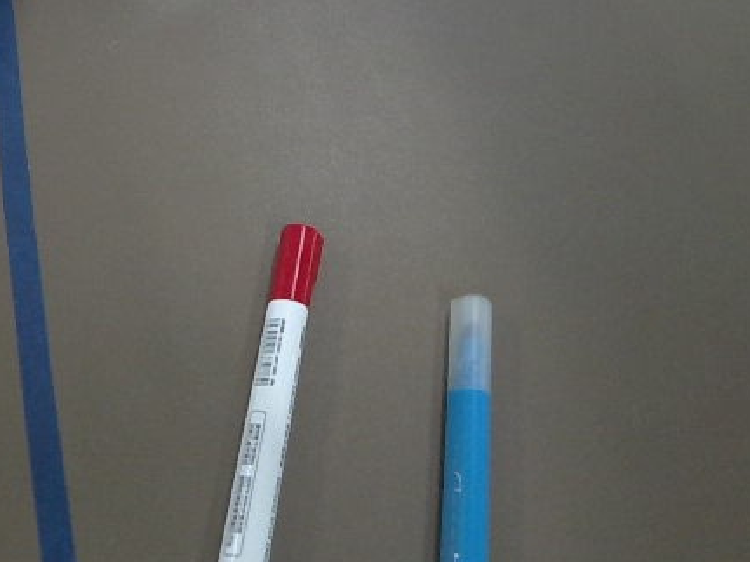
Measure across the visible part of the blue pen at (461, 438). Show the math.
Physical span ≈ 1.5 cm
Endpoints: (446, 438), (490, 438)
Span in the image = 490 − 446 = 44 px
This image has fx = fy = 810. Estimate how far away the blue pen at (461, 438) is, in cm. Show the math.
Depth = focal length × physical span / span in the image = 810 × 1.5 / 44 = 27.6 cm
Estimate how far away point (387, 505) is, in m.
0.27
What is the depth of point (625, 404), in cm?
30.0
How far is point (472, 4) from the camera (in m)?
0.39
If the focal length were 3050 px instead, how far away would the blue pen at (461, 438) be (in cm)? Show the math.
Depth = focal length × physical span / span in the image = 3050 × 1.5 / 44 = 104.0 cm
